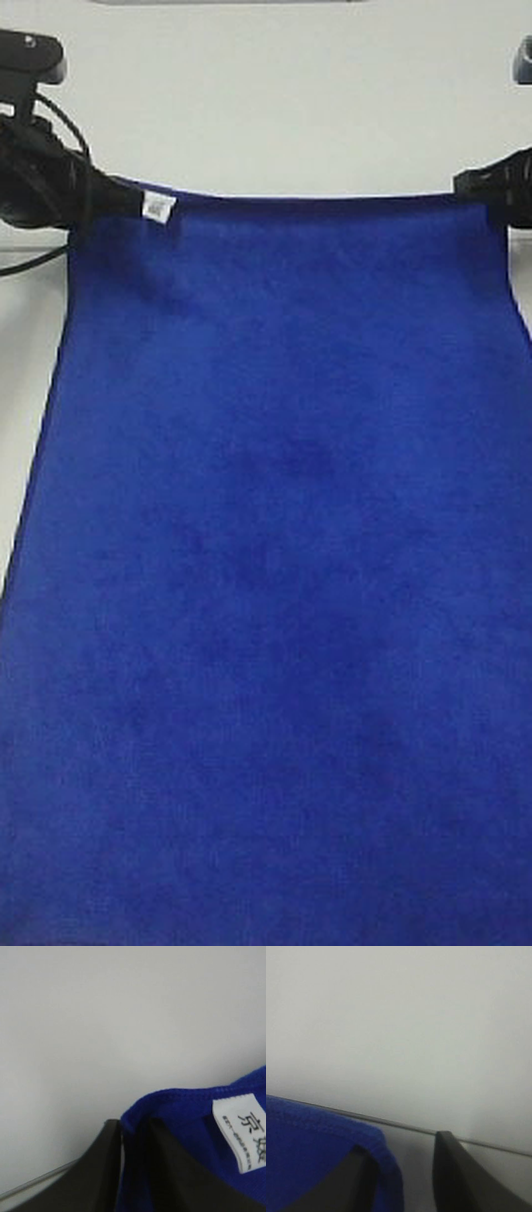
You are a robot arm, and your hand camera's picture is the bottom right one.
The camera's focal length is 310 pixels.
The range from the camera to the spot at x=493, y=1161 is 169 millimeters.
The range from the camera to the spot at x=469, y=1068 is 197 millimeters.
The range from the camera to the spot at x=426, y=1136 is 180 millimeters.
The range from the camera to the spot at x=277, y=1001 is 246 millimeters.
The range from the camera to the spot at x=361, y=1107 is 194 millimeters.
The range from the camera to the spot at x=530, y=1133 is 173 millimeters.
